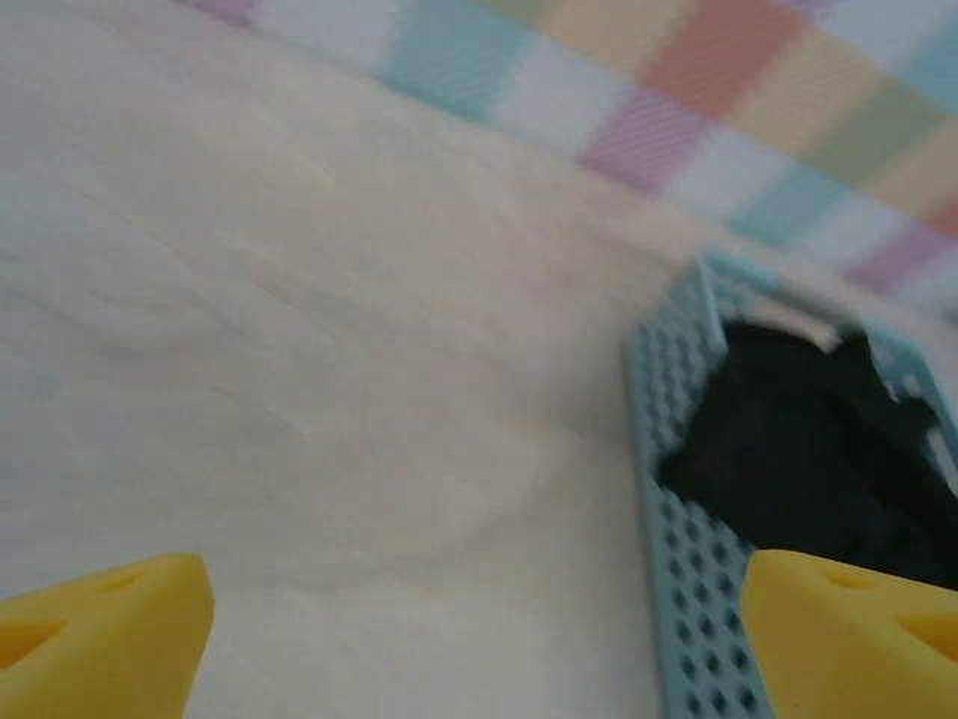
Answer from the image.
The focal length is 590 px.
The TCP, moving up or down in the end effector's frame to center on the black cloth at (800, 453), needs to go 83 mm down.
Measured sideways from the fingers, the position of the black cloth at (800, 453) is 151 mm right.
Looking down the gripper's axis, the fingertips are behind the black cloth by 154 mm.
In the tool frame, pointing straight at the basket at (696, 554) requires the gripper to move down.
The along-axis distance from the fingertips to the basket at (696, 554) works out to 147 mm.
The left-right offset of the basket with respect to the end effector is 110 mm right.
